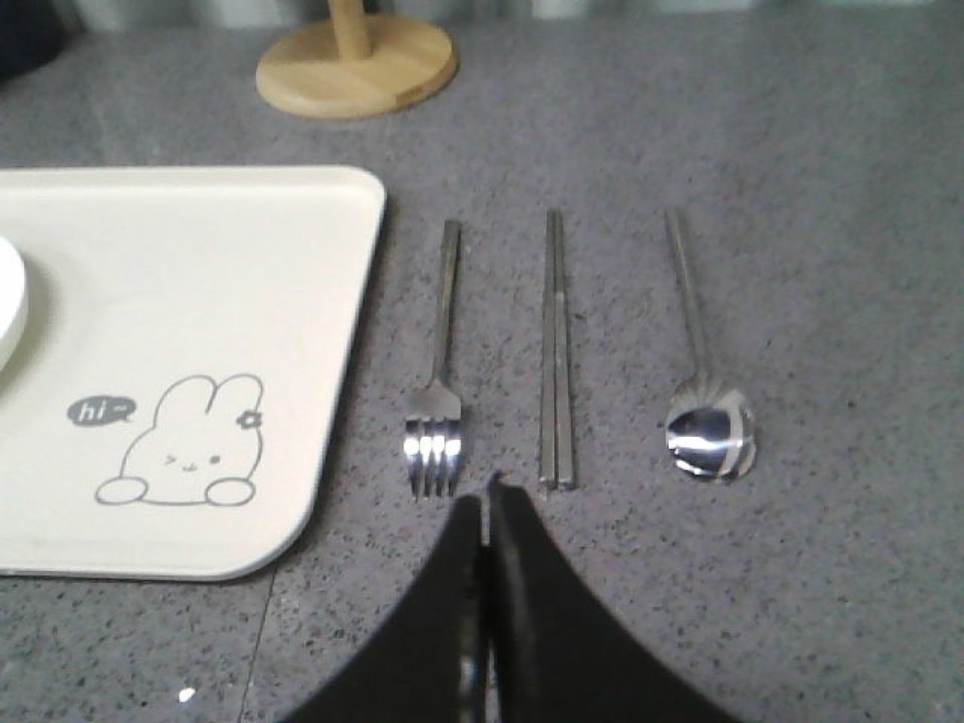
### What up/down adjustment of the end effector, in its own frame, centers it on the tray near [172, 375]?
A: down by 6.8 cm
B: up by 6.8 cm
A

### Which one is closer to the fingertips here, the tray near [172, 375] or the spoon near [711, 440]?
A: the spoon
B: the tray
A

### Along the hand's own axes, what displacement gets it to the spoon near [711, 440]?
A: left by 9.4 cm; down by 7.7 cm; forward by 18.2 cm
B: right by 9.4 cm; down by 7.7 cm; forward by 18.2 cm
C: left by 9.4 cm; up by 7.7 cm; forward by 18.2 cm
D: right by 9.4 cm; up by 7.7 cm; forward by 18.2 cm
B

